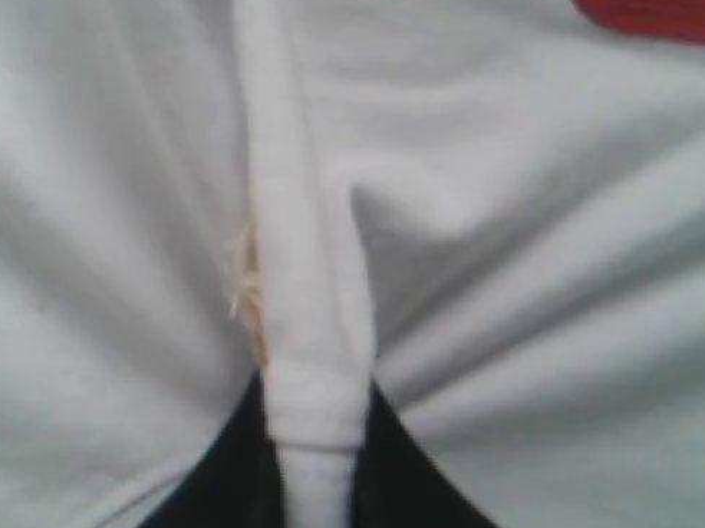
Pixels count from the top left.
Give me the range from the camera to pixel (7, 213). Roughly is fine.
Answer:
5 inches
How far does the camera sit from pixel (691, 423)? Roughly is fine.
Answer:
6 inches
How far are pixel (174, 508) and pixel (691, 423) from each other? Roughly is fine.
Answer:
4 inches
